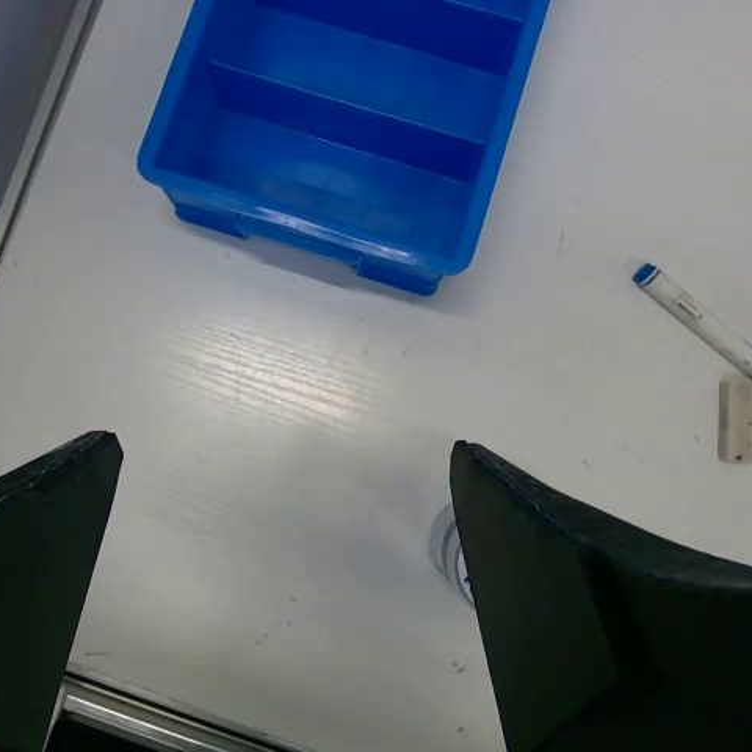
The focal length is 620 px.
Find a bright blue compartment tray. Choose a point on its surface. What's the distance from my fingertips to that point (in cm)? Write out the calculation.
Where the fingertips would meet: at (280, 450), depth: about 14.9 cm
Bright blue compartment tray: at (339, 129), depth: about 41.2 cm
Forward = object depth - fingertip depth = 41.2 - 14.9 = 26.3 cm
Right of the fingertips: about 2.9 cm
Down from the fingertips: about -18.6 cm
Total distance = sqrt(forward^2 + right^2 + down^2) = sqrt(26.3^2 + 2.9^2 + (-18.6)^2) = 32.3 cm
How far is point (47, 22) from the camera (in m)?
0.454
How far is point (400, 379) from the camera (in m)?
0.422
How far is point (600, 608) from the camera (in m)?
0.073
